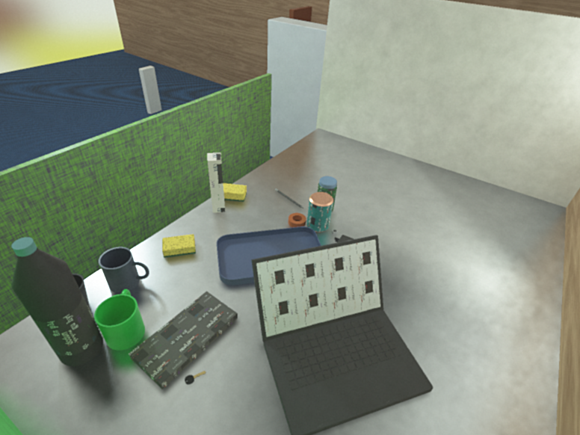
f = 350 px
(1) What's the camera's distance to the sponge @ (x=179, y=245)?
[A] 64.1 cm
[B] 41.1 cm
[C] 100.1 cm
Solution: [C] 100.1 cm
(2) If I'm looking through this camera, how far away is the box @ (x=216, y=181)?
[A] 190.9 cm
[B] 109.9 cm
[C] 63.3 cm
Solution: [B] 109.9 cm
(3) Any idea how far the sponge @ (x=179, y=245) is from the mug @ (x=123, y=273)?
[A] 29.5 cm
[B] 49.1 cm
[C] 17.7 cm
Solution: [C] 17.7 cm
